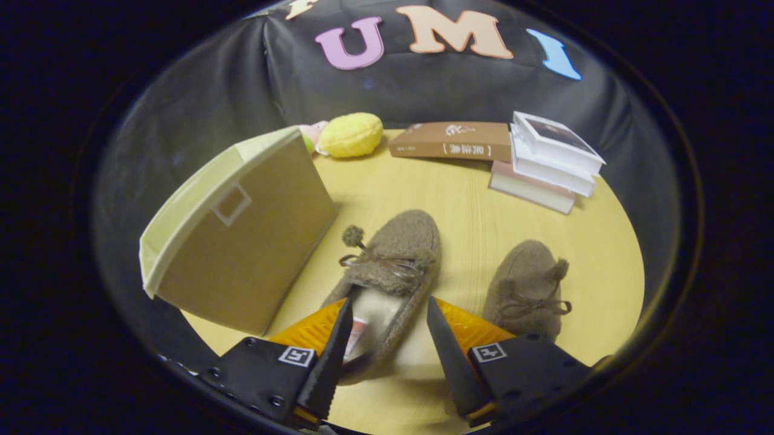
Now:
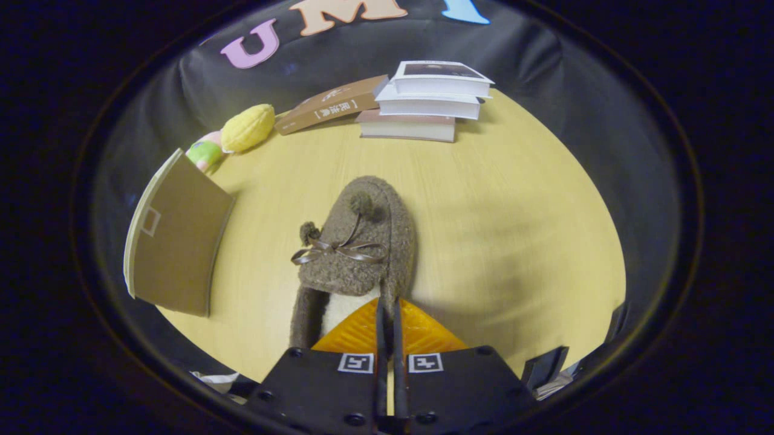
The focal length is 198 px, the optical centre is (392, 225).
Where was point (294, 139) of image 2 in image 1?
[408, 165]
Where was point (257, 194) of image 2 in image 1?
[364, 214]
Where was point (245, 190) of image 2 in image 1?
[349, 205]
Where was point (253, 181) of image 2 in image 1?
[359, 197]
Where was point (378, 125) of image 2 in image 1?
[510, 181]
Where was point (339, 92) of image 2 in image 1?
[463, 130]
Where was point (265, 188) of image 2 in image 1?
[378, 211]
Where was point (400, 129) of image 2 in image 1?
[529, 191]
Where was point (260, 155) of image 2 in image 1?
[365, 170]
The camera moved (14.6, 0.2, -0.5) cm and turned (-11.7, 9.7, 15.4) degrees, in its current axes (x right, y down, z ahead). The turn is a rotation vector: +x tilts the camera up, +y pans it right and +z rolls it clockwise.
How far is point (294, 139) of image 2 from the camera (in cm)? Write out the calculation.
In image 1: (408, 165)
Lens distortion: too large to triangulate
Estimated depth ≈ 37.1 cm
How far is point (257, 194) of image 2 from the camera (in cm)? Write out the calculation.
In image 1: (364, 214)
Lens distortion: too large to triangulate
Estimated depth ≈ 30.5 cm
